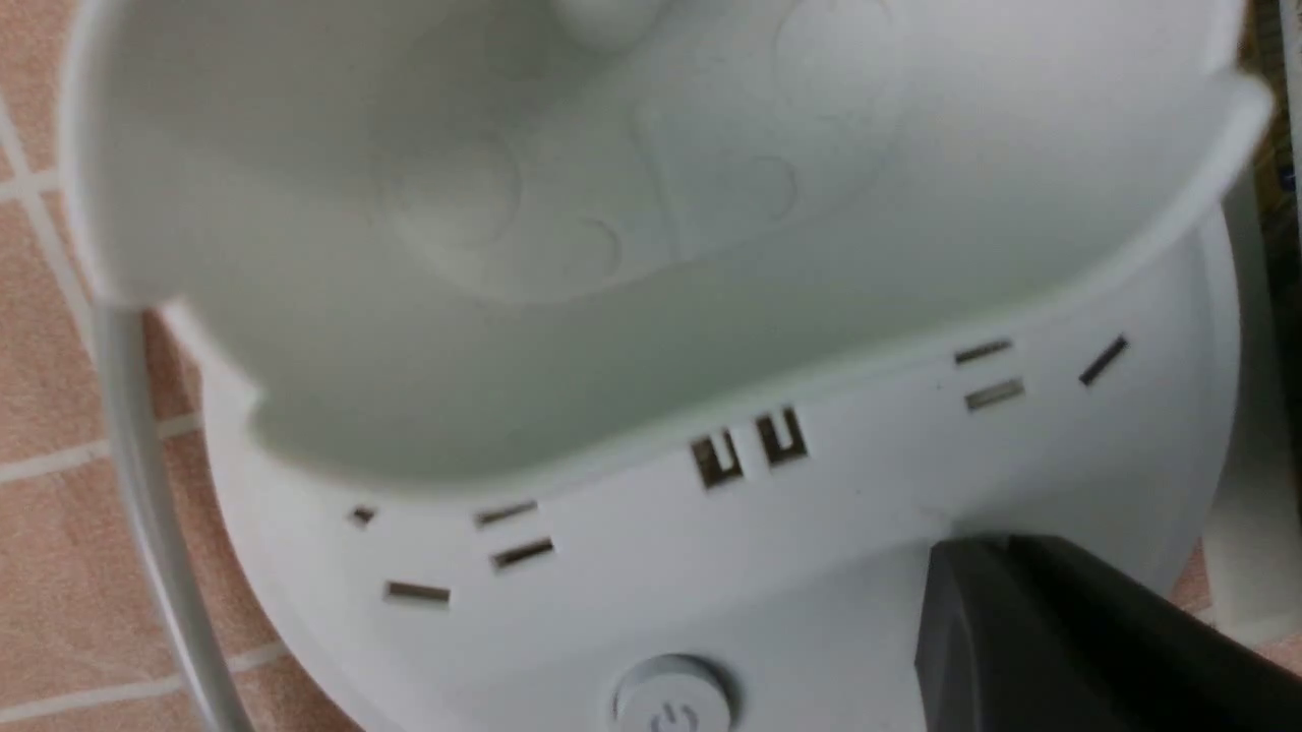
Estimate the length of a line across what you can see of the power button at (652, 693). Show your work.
True size ≈ 1.5 cm
Edge pixels: (613, 693), (727, 693)
Apparent size = 727 − 613 = 114 px
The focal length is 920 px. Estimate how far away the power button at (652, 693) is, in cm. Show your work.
Distance from the camera = focal length × true size ÷ apparent size = 920 × 1.5 ÷ 114 = 12.1 cm
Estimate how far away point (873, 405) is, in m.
0.118
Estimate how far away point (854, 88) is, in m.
0.111
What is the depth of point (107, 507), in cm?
14.3
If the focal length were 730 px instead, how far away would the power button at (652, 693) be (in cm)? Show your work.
Distance from the camera = focal length × true size ÷ apparent size = 730 × 1.5 ÷ 114 = 9.6 cm
